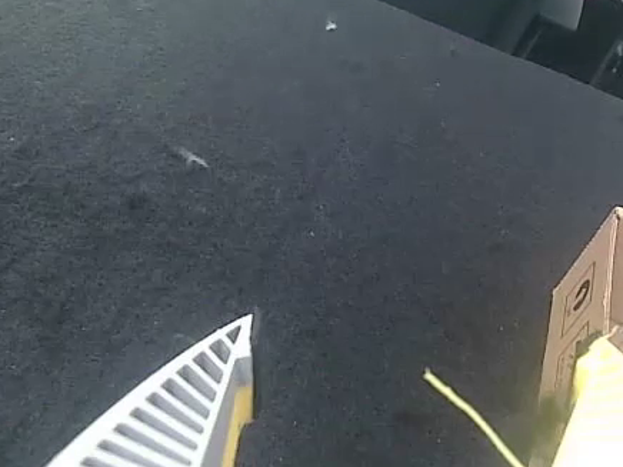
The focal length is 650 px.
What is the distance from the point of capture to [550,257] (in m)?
0.292

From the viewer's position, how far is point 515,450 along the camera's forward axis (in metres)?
0.222

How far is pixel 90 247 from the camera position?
0.239 m

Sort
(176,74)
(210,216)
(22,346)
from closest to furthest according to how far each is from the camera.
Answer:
(22,346) → (210,216) → (176,74)

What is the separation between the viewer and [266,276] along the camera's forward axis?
0.248m

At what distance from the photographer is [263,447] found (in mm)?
203

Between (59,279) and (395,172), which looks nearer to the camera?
(59,279)

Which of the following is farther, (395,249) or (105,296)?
(395,249)

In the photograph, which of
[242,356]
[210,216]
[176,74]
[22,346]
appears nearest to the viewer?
[242,356]

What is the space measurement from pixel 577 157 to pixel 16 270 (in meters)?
0.283

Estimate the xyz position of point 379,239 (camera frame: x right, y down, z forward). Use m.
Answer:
(0.029, 0.002, 0.275)

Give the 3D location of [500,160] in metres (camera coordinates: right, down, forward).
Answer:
(0.098, -0.038, 0.334)

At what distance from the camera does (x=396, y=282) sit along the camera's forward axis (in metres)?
0.262

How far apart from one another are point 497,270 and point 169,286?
13.9 cm

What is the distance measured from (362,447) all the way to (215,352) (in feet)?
0.341

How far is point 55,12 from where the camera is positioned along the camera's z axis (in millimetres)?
331

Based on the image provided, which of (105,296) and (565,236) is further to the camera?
(565,236)

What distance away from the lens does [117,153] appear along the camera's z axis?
10.77 inches

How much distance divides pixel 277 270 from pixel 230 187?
4.6cm

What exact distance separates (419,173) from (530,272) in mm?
70

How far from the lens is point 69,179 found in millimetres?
259

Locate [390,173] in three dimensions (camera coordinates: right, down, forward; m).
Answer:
(0.038, -0.028, 0.306)

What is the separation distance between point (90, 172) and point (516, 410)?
0.616 feet
